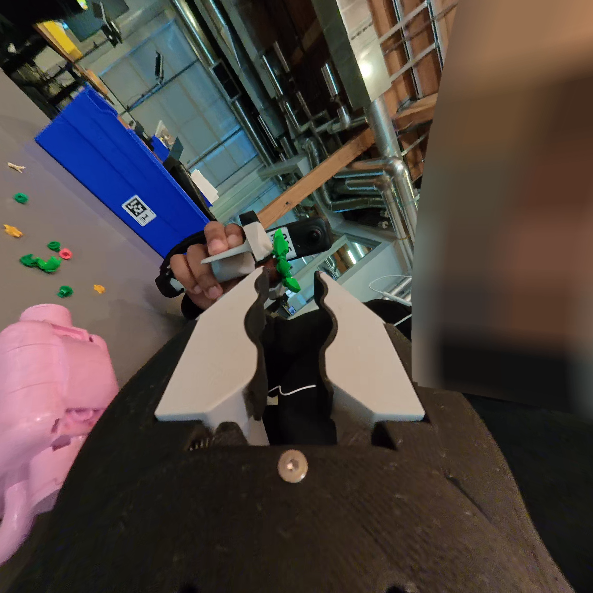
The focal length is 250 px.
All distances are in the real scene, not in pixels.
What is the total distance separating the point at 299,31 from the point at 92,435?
184.19 inches

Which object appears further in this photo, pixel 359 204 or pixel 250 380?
pixel 359 204

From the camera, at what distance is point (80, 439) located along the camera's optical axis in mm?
79

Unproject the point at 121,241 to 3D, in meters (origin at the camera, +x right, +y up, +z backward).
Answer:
(-0.241, 0.076, -0.343)

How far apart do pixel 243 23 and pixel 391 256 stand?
3865 mm

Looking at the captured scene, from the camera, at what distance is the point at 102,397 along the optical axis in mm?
89

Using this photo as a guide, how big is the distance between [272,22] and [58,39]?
2.62m

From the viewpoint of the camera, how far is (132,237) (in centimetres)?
38.8

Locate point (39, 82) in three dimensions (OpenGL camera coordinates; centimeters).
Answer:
(-279.3, 233.2, -270.9)

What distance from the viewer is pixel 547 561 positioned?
0.04 m

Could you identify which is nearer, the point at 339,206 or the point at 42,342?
the point at 42,342

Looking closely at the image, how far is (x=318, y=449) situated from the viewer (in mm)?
53

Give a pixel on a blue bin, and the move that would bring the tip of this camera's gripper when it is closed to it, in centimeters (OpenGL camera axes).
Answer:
(112, 173), offset (-27.3, 16.8, -21.6)

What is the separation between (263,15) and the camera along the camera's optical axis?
3.52 meters

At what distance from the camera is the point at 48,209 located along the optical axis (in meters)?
0.24

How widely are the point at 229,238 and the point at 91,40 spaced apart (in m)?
6.44

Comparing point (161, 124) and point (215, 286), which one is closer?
point (215, 286)

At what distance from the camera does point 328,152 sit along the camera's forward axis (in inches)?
157.37
